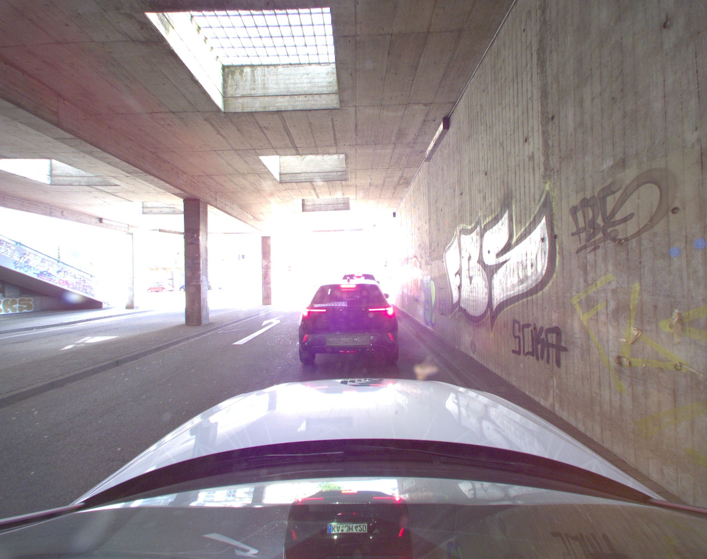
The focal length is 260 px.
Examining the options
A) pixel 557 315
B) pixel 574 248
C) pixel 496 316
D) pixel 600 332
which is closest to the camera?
pixel 600 332

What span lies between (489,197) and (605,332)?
2.49 meters

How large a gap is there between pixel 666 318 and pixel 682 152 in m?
1.06

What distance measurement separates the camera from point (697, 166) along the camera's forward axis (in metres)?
1.60

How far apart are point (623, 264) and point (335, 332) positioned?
3.54 m

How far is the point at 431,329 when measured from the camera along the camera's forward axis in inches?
285

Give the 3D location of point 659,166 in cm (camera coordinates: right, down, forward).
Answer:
(203, -74, 178)

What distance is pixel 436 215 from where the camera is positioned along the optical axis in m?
6.77

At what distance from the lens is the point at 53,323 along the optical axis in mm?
10693

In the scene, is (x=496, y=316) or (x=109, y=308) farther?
(x=109, y=308)

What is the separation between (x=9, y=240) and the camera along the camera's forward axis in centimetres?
1286

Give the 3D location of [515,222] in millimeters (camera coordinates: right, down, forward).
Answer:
(2015, -709, 3403)

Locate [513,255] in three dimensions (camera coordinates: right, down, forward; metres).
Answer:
(2.01, -0.29, 3.44)

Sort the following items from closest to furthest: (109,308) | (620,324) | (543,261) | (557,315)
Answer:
(620,324)
(557,315)
(543,261)
(109,308)

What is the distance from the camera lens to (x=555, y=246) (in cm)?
272

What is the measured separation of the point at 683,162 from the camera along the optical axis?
65.4 inches

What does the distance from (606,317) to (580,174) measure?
1287mm

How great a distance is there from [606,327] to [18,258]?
64.6 feet

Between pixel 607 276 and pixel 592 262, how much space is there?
18 centimetres

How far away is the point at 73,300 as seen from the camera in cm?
1511

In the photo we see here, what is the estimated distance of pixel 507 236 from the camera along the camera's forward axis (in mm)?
3585

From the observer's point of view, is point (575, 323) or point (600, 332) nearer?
point (600, 332)

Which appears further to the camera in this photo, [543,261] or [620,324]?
[543,261]
